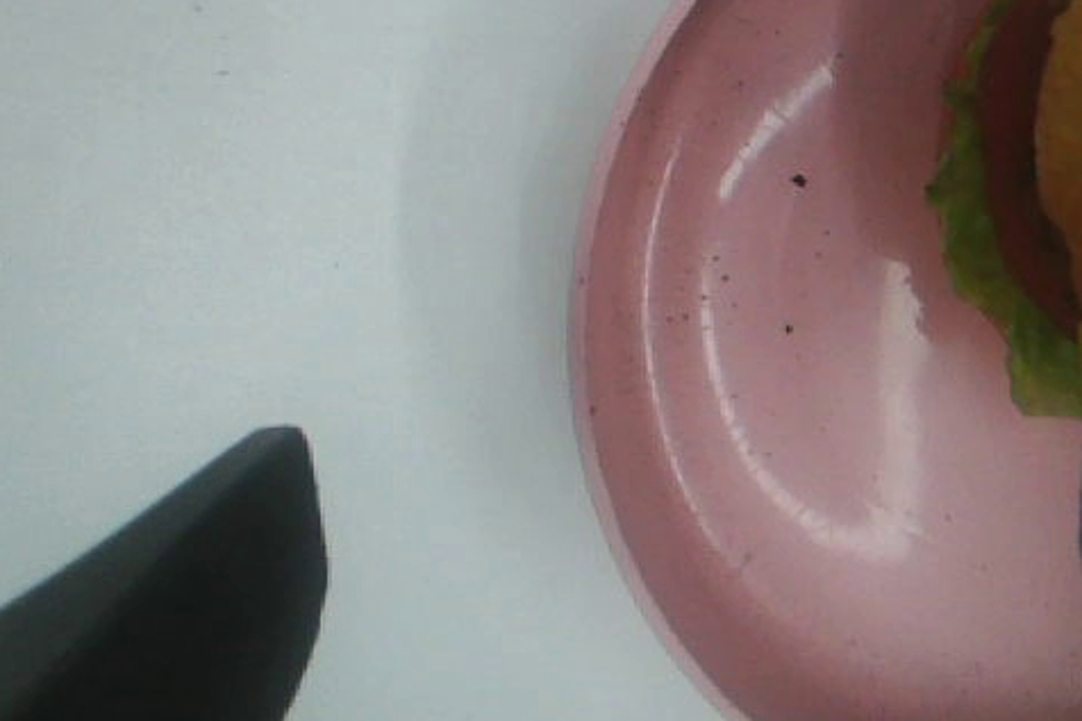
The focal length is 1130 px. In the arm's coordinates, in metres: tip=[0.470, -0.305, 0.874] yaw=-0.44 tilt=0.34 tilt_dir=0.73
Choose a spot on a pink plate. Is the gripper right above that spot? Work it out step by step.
Pink plate: pixel (844, 528)
Spot straight below the gripper: (603, 337)
Gap right in the image ≈ 0.050 m
Gap up in the image ≈ -0.041 m
Image right, in the arm's axes = (cos(yaw), sin(yaw)) = (cos(-0.44), sin(-0.44)) = (0.905, -0.426)
Image up, in the arm's axes = (-sin(yaw), cos(yaw)) = (0.426, 0.905)
Move = gap right · image right + gap up · image up = 0.050 · (0.905, -0.426) + (-0.041) · (0.426, 0.905) = (0.028, -0.058) m
New position = tip + move = (0.470, -0.305) + (0.028, -0.058) = (0.498, -0.363) m
Distance to move = √(0.028² + (-0.058)²) = 0.064 m
Lined up (within 0.02 m)? 0.064 ≥ 0.02, so no
